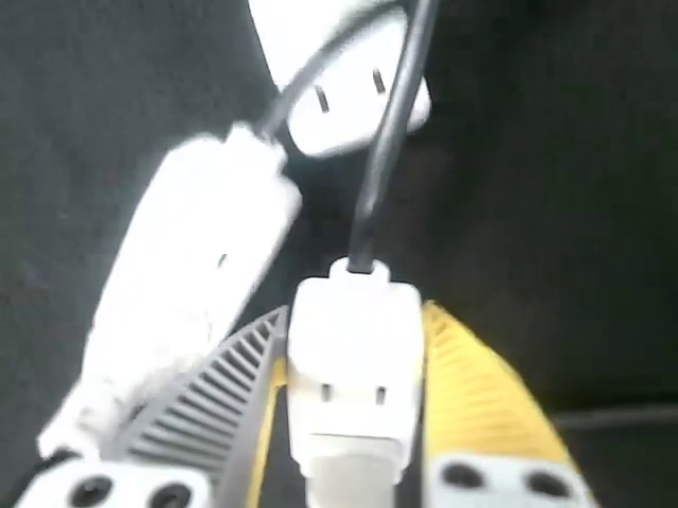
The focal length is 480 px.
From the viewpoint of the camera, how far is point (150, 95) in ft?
0.38

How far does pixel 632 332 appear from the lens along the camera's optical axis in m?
0.12

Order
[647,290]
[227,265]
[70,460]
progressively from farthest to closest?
1. [647,290]
2. [227,265]
3. [70,460]

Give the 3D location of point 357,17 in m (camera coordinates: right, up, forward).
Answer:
(0.005, 0.042, 0.088)

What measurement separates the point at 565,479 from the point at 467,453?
0.048 ft

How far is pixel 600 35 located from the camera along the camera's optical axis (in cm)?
10.5

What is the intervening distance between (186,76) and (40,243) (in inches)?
2.31

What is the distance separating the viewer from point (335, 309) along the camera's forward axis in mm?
104

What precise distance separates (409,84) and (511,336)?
71mm

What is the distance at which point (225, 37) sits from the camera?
0.11 metres

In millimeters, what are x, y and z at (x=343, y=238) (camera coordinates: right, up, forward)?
(4, 2, 120)

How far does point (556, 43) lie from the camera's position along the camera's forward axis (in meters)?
0.11

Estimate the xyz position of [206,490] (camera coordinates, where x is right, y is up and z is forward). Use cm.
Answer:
(-1.8, -3.5, 7.0)

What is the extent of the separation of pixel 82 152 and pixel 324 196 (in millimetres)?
61

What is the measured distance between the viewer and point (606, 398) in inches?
4.94

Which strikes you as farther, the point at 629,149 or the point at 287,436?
the point at 287,436

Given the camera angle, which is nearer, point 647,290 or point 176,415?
point 176,415

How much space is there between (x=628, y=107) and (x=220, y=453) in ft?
0.36

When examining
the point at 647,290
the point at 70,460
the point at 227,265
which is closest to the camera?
the point at 70,460

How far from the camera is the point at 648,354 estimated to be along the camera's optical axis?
0.12m

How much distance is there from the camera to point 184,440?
0.273 ft

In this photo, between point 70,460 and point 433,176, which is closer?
point 70,460

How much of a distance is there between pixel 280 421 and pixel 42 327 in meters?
0.07
